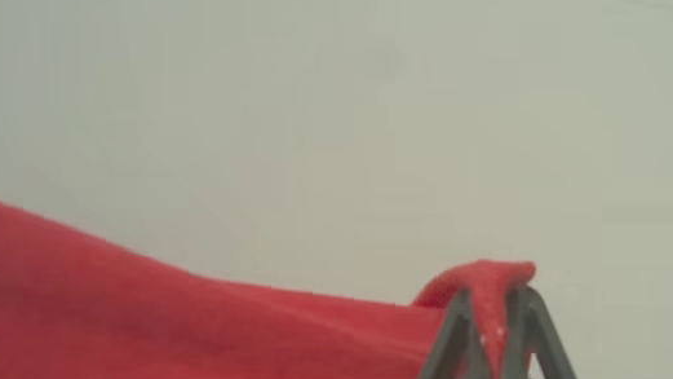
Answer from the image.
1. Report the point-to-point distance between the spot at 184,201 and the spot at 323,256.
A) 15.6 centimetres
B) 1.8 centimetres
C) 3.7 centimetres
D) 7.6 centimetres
D
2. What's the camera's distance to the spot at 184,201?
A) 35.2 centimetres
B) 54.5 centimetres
A
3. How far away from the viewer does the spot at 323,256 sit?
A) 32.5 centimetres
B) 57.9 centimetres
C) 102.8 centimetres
A
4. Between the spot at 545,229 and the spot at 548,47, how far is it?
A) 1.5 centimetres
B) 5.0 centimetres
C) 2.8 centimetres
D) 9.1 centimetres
D
